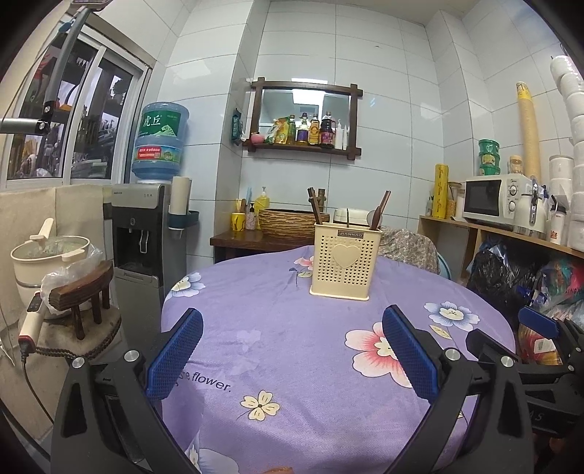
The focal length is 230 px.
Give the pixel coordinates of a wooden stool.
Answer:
(85, 291)

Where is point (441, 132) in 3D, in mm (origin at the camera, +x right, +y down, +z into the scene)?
(1140, -861, 1281)

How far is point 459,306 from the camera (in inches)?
16.28

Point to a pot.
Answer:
(47,255)

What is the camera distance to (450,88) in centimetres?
104.6

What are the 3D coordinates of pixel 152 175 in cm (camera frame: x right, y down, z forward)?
(-64.7, -31.8, 85.2)

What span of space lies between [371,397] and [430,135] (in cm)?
175.0

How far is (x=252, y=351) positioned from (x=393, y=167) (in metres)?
1.49

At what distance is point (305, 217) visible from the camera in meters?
1.04

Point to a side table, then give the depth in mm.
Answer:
(252, 239), 1078 mm

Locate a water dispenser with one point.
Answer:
[140,233]

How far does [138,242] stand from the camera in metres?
0.86

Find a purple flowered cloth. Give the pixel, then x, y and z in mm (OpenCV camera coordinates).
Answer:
(292, 350), at (-1, 145, 284)

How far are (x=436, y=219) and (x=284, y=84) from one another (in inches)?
52.65

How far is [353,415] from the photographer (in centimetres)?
17.2

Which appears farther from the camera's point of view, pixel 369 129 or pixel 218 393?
pixel 369 129

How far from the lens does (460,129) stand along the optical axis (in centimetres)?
106.2

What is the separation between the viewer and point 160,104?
75.4 centimetres

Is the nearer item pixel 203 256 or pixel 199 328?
pixel 199 328

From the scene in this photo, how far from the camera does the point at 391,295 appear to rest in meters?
0.49

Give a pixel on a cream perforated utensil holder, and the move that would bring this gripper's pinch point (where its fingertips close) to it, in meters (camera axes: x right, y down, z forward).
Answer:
(345, 261), offset (0.108, -0.001, 0.320)

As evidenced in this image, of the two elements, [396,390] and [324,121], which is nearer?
[396,390]

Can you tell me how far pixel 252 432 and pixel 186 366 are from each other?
11.9cm
